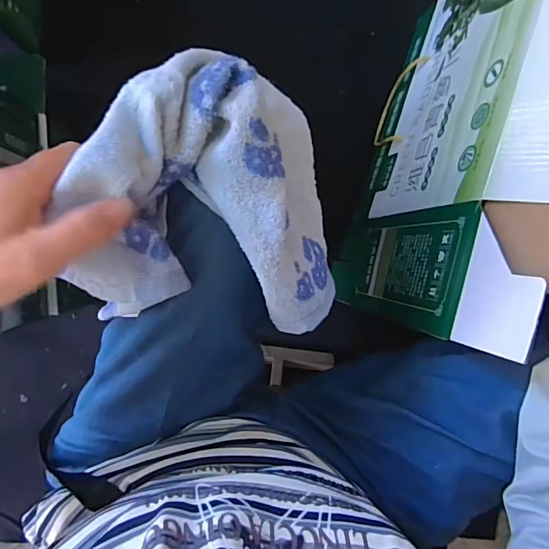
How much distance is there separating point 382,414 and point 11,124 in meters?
0.513

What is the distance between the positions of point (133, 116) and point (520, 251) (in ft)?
1.075

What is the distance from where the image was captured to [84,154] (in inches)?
9.84

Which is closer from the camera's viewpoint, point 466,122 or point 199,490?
point 199,490

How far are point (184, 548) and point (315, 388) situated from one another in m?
0.301

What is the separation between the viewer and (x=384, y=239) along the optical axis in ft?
1.969

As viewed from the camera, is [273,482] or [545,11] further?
[545,11]

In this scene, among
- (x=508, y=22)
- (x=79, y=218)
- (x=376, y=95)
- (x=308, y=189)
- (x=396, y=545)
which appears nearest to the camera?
(x=79, y=218)

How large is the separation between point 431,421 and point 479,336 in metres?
0.102

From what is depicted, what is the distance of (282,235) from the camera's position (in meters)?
0.318

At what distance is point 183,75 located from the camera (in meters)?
0.288

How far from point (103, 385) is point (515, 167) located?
0.408 meters

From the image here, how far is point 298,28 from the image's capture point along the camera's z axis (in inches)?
29.04

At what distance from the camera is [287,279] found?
13.20 inches

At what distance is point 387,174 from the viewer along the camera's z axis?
0.663 metres

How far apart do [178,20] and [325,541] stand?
0.753 meters

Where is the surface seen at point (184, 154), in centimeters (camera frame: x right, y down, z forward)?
(-5.7, -7.6, 28.9)

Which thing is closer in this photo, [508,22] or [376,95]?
[508,22]

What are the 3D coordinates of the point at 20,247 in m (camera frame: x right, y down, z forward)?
(-0.129, -0.014, 0.230)

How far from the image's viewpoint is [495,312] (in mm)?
365

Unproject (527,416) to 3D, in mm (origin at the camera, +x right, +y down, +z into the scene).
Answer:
(205, 115, 367)

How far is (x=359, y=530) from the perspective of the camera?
29.5cm

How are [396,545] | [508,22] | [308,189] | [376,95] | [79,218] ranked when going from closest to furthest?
[79,218] → [396,545] → [308,189] → [508,22] → [376,95]
